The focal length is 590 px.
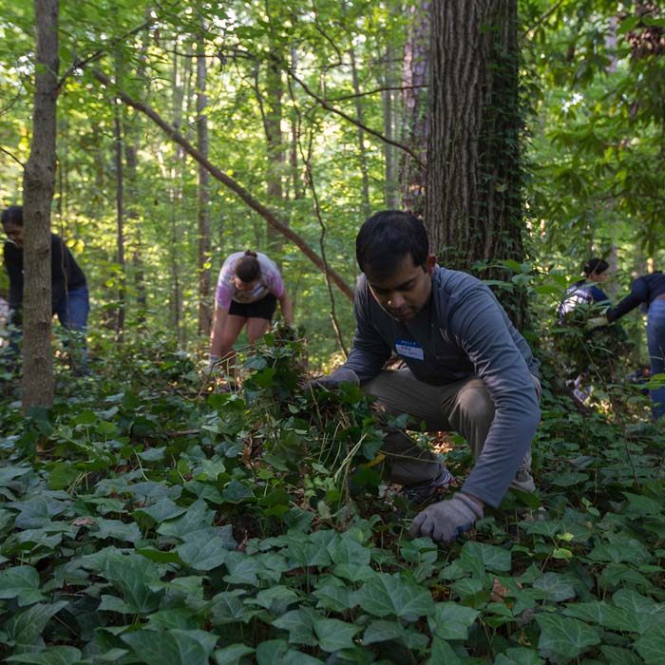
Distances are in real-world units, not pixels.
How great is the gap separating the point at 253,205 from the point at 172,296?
24.5 feet

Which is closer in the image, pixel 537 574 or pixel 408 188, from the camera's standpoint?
pixel 537 574

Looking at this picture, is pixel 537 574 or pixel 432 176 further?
pixel 432 176

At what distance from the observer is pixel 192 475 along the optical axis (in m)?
2.53

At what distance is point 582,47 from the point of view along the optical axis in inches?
196

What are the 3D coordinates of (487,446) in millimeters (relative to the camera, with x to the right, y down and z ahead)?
(591, 435, 2230)

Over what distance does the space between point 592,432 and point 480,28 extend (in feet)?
9.86

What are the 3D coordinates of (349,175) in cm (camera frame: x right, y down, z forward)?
(36, -338, 1259)

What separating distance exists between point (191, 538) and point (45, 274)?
237 cm

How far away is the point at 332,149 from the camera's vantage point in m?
12.2

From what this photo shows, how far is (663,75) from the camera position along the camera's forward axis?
4773 millimetres

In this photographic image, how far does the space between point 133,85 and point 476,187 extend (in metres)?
2.76

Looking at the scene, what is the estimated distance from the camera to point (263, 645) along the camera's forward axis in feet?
4.60

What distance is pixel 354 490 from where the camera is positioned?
7.86ft

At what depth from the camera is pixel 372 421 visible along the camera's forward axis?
8.33ft

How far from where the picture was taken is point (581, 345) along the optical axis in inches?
139

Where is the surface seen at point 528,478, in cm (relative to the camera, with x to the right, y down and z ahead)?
(91, 68, 272)

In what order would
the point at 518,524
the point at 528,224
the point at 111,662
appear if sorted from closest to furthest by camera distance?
the point at 111,662 → the point at 518,524 → the point at 528,224

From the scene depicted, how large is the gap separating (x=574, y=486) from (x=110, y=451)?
239 centimetres

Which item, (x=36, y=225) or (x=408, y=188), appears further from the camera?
(x=408, y=188)

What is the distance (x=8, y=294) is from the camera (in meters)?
6.55

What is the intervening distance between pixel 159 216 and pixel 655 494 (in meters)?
11.7

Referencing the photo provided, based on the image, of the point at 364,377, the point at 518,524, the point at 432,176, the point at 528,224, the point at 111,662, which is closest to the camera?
the point at 111,662
